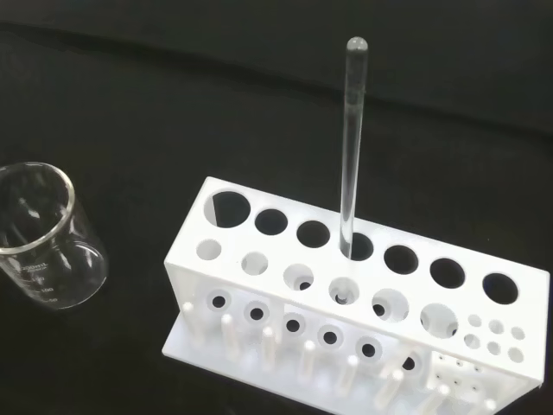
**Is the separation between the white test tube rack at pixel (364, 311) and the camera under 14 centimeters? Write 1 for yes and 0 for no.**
0

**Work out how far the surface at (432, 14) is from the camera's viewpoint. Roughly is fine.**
Roughly 59 centimeters.

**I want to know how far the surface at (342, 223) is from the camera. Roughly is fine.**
Close to 31 centimeters.

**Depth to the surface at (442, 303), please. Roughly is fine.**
About 31 centimeters.

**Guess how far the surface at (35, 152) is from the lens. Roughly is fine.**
That's 47 centimeters.

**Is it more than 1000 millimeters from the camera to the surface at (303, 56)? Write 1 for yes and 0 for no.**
0

